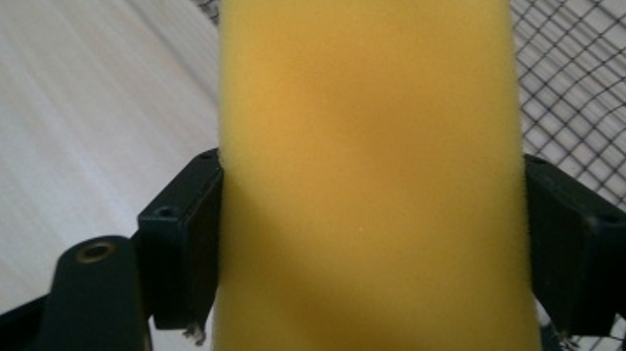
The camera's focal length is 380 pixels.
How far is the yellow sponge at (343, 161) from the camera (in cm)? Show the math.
Real size: about 6.5 cm
Opposite edges: (221, 161), (521, 161)
Size in the image = 521 - 221 = 300 px
Depth = focal length * real size / size in the image = 380 * 6.5 / 300 = 8.2 cm
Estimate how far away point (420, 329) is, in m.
0.077
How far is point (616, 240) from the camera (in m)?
0.063
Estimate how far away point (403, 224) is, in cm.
7.9
